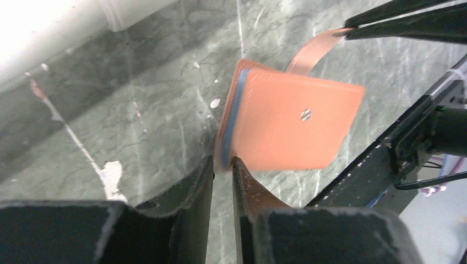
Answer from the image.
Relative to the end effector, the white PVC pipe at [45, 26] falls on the left.
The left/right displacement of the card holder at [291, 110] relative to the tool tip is 4.3 cm to the right.
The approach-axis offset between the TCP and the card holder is 2.8 cm.
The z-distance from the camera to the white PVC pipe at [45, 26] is 7.4 cm.
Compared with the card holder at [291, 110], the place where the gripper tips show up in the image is lower.
